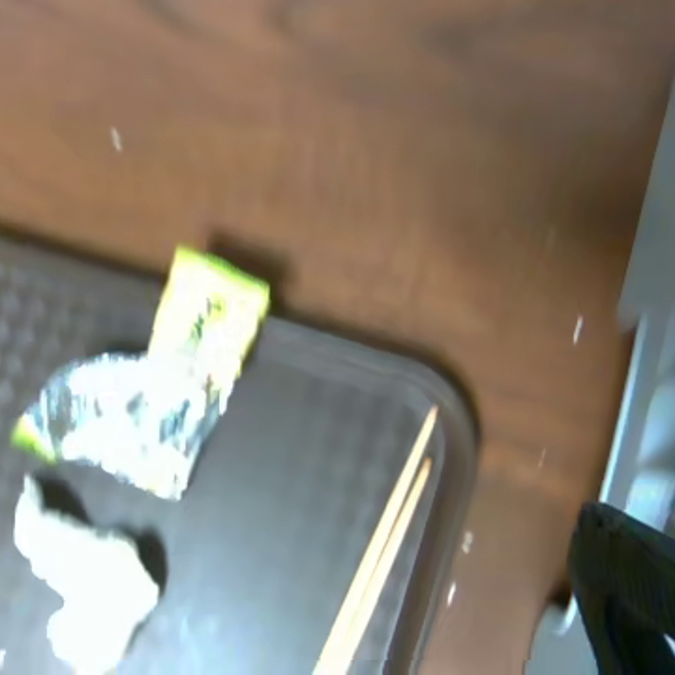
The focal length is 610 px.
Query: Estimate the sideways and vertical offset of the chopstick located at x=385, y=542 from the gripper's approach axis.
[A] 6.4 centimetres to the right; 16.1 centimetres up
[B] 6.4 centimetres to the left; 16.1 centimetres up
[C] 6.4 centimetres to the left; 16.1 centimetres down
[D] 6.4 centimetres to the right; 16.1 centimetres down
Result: [D] 6.4 centimetres to the right; 16.1 centimetres down
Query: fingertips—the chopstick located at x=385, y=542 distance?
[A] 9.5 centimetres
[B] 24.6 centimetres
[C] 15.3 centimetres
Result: [B] 24.6 centimetres
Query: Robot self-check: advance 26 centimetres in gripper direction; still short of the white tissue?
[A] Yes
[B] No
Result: [B] No
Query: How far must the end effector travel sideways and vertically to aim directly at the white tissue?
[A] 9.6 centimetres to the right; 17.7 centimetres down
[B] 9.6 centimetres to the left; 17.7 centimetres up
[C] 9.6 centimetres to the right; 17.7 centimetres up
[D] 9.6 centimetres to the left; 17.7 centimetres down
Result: [D] 9.6 centimetres to the left; 17.7 centimetres down
